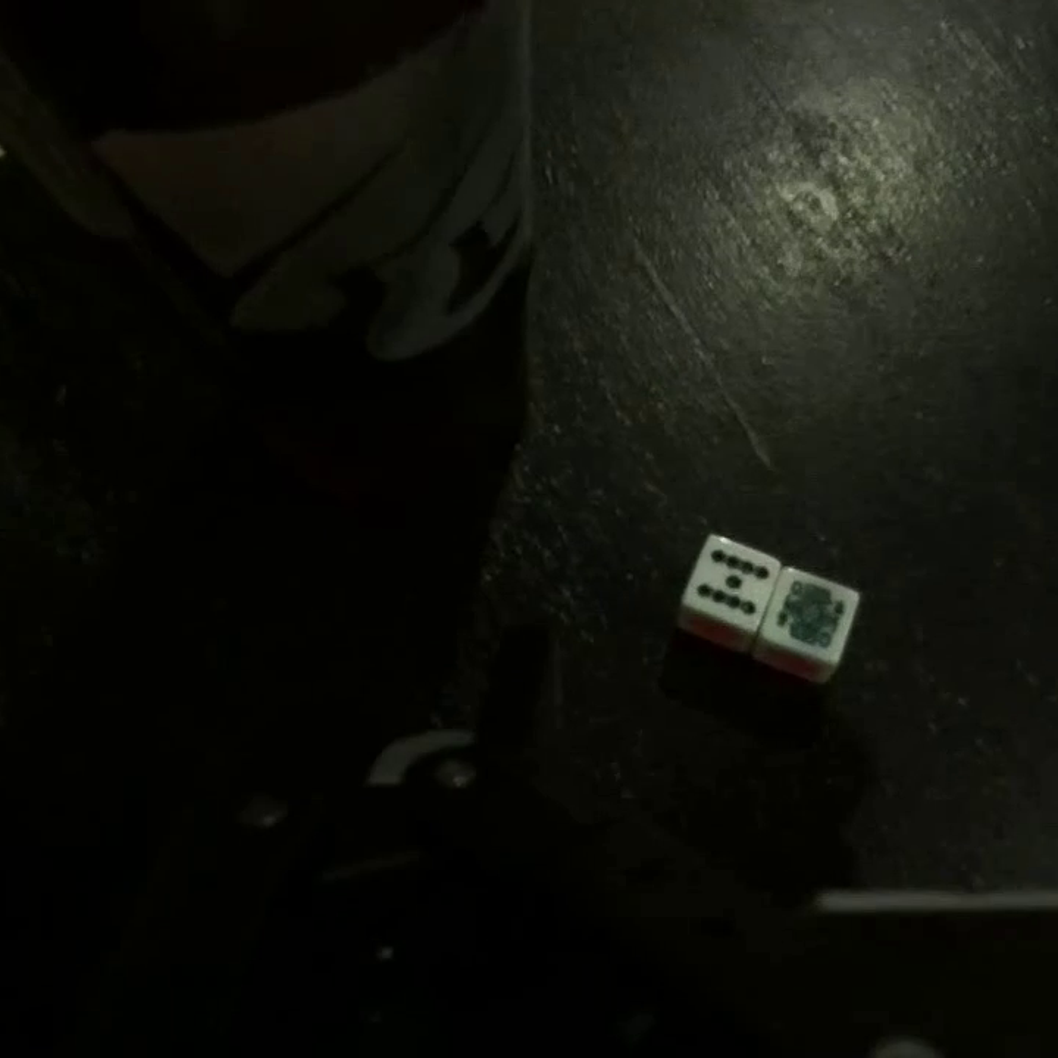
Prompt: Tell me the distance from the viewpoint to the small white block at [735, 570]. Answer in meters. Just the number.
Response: 0.206

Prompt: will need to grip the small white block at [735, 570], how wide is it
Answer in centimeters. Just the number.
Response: 1.6

